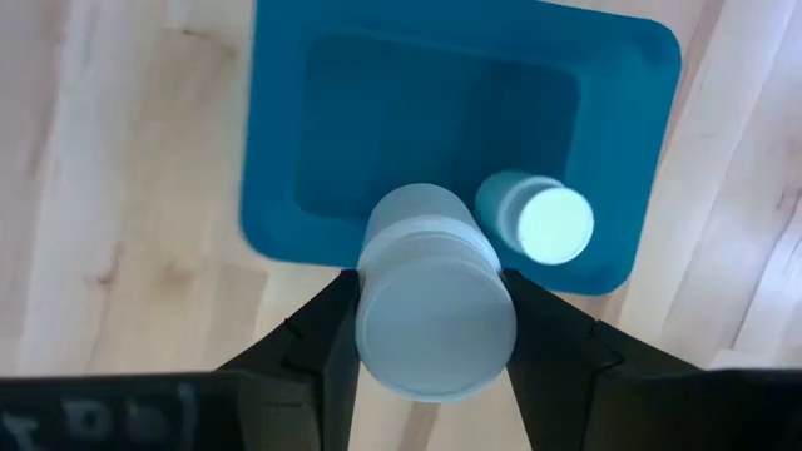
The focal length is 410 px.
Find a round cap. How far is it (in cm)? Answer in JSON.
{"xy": [555, 219], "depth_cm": 18.5}
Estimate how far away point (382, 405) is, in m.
0.274
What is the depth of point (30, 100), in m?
0.228
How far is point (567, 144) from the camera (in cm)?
25.2
